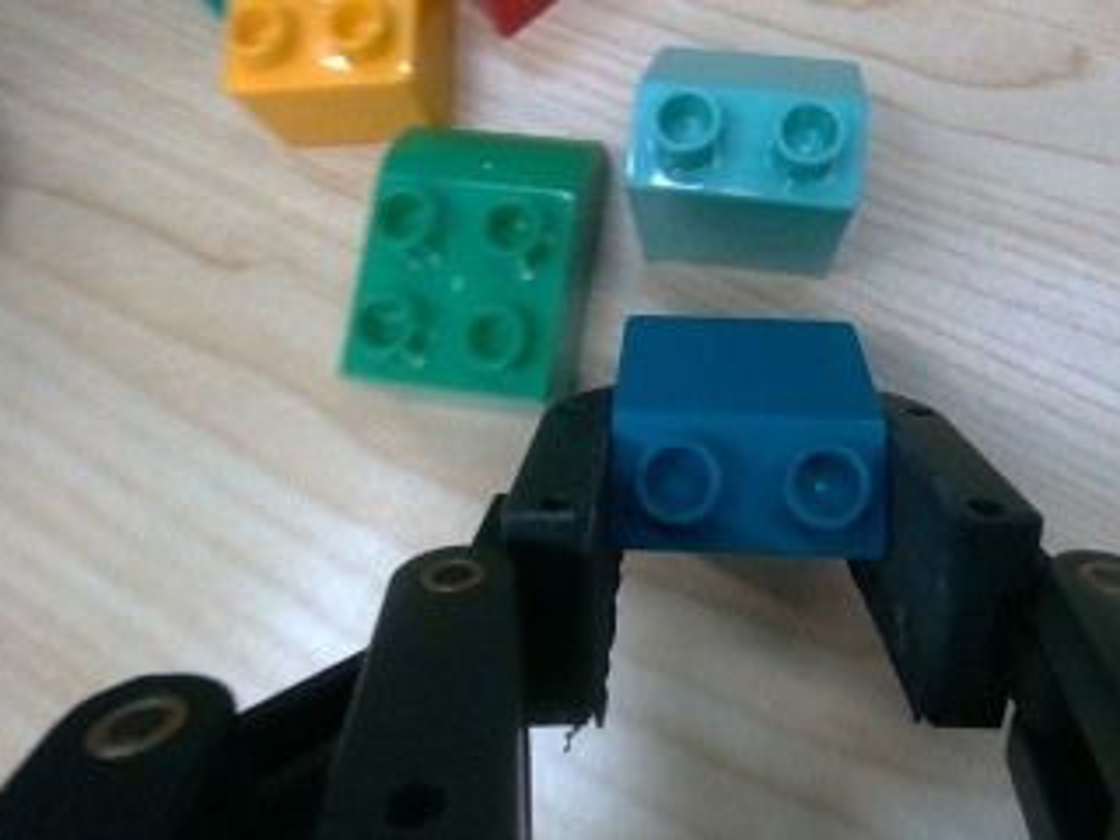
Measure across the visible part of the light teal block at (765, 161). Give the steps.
Physical size ≈ 3.1 cm
Edge pixels: (628, 149), (861, 171)
Apparent size = √((861 − 628)² + (171 − 149)²) = 234 px
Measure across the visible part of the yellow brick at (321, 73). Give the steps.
Physical size ≈ 3.6 cm
Edge pixels: (222, 73), (449, 73)
Apparent size = 449 − 222 = 227 px
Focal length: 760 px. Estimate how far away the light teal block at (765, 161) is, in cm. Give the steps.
Depth = focal length × physical size / apparent size = 760 × 3.1 / 234 = 10.1 cm
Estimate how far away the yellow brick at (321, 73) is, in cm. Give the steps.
Depth = focal length × physical size / apparent size = 760 × 3.6 / 227 = 12.1 cm
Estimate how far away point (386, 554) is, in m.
0.13
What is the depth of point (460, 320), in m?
0.11
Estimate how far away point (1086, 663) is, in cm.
6.2
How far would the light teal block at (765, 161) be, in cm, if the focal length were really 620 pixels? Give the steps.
Depth = focal length × physical size / apparent size = 620 × 3.1 / 234 = 8.2 cm
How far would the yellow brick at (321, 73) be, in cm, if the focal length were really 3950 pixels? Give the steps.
Depth = focal length × physical size / apparent size = 3950 × 3.6 / 227 = 62.6 cm
